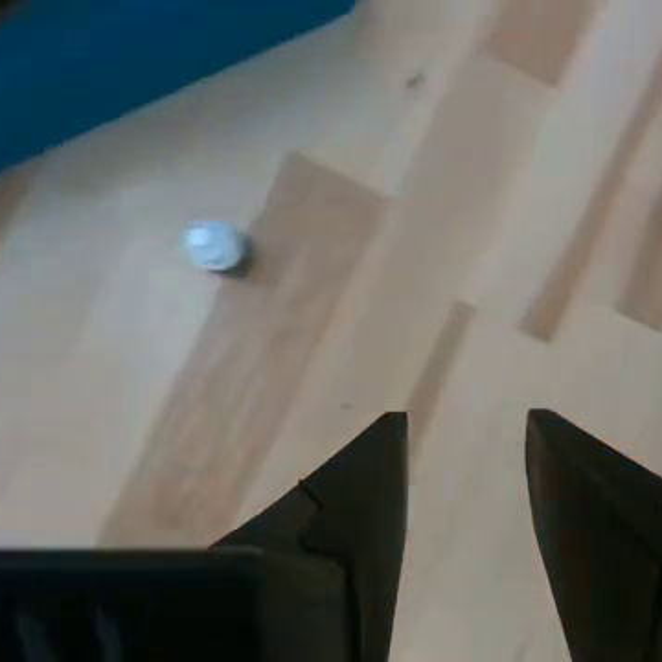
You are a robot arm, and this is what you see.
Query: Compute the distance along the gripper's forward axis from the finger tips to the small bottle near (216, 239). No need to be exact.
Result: Approx. 11 cm
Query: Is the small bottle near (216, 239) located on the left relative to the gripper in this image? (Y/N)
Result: Y
